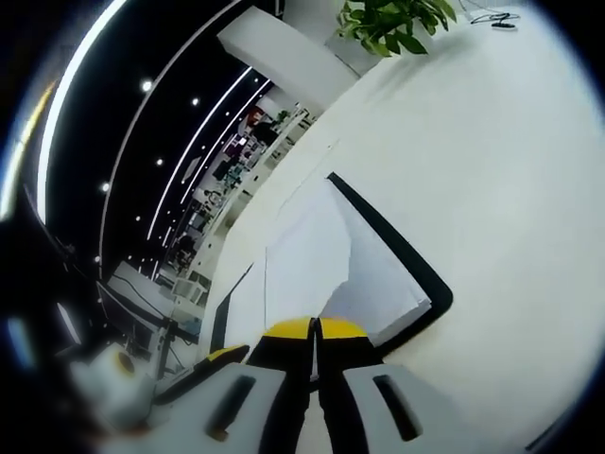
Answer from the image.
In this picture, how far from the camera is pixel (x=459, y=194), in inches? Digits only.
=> 5.3
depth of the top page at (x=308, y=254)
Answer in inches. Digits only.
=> 10.2
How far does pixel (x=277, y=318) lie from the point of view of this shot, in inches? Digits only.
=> 9.2
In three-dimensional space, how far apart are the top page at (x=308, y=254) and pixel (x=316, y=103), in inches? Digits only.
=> 103.9
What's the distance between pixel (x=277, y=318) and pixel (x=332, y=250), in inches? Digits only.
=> 4.4
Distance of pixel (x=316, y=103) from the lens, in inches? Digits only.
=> 88.5
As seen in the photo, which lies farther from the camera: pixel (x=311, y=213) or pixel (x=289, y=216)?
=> pixel (x=289, y=216)
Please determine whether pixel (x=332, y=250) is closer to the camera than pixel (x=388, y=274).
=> No.
